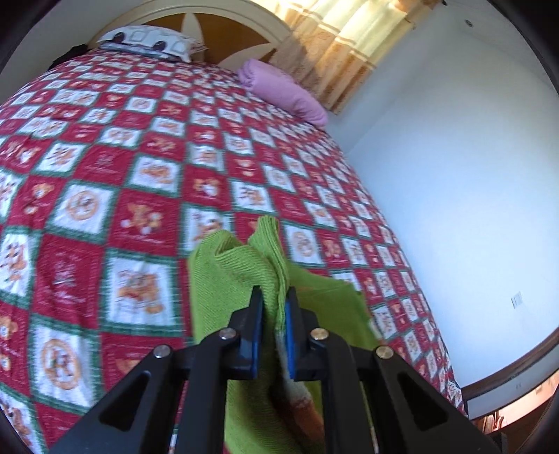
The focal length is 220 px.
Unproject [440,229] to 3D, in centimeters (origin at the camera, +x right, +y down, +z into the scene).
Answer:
(125.3, -6.5, 124.0)

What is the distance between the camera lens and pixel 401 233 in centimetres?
152.1

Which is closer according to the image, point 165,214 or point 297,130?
point 165,214

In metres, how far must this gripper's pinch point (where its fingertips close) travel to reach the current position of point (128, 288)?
0.166

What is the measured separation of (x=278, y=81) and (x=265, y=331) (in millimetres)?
1204

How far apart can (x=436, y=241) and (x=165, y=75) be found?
1.889 m

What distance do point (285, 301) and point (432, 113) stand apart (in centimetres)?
217.4

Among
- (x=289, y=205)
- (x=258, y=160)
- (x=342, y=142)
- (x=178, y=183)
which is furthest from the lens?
(x=342, y=142)

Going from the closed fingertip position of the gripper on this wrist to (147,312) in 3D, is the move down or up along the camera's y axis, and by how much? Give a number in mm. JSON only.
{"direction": "down", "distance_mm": 43}

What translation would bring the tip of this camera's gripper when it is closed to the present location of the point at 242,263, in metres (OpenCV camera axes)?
(-0.019, -0.019, 0.003)

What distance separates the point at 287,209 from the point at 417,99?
2087 millimetres

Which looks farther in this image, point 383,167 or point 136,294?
point 383,167

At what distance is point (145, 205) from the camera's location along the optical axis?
0.823ft

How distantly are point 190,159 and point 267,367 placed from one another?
1.241ft

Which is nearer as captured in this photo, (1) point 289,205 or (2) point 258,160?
(1) point 289,205

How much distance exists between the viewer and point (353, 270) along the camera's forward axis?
0.453 meters

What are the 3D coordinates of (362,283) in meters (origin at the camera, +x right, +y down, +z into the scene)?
(0.201, 0.102, 0.442)

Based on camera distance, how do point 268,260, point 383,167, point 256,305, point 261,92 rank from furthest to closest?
point 383,167, point 261,92, point 268,260, point 256,305

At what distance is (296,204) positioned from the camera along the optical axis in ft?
1.543

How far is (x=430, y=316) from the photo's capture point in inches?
23.07

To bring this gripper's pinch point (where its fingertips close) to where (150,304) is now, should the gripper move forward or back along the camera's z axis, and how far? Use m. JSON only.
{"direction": "forward", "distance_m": 0.065}

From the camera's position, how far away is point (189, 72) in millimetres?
695

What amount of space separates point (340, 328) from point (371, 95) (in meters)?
2.065

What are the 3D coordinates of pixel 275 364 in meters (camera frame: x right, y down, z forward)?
(0.001, 0.065, 0.096)

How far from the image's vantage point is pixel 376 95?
1506 mm

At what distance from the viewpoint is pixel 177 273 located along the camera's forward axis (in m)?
0.234

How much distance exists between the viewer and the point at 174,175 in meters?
0.314
